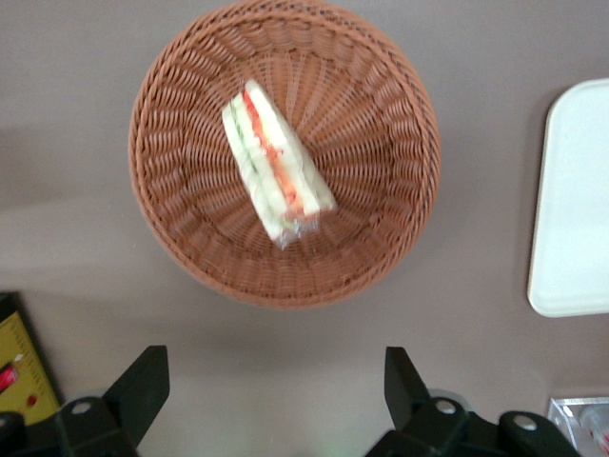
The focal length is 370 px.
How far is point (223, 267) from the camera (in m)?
0.404
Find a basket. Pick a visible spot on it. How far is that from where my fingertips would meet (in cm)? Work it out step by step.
Where the fingertips would meet: at (279, 351), depth ≈ 16.3 cm
Basket: at (354, 99), depth ≈ 35.6 cm
Forward = object depth − fingertip depth = 35.6 − 16.3 = 19.3 cm
Right of the fingertips ≈ 5.8 cm
Down from the fingertips ≈ -18.2 cm
Straight-line distance = √(forward² + right² + down²) = √(19.3² + 5.8² + (-18.2)²) = 27.2 cm
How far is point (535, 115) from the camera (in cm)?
36.9
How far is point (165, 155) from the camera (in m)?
0.368
